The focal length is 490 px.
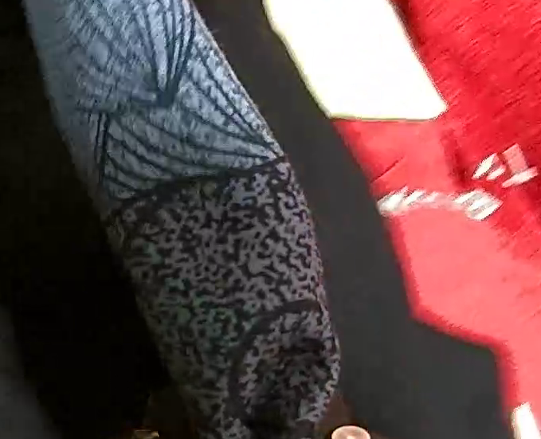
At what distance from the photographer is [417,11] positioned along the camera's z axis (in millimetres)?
412

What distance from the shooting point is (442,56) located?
0.413 m

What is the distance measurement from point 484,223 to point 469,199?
0.028 metres

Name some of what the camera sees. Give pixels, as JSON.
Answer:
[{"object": "patterned band", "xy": [173, 124]}]

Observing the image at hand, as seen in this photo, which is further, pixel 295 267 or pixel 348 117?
pixel 348 117

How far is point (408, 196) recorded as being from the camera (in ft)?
1.133

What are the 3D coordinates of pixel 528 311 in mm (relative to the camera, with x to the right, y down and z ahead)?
(198, 69, 334)

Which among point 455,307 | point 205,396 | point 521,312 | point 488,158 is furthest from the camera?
point 488,158

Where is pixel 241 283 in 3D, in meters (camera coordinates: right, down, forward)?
(-0.005, 0.010, 0.077)

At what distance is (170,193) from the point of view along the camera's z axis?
75 millimetres

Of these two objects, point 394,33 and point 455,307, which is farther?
point 394,33

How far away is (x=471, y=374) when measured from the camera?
200 mm

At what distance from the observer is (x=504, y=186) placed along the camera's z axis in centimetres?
39.9

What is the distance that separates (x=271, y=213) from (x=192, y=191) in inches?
0.50

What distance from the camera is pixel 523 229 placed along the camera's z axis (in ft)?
1.234

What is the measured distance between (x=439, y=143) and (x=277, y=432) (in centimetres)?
36.9

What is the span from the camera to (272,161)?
0.077 metres

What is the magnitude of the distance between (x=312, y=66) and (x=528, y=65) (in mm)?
212
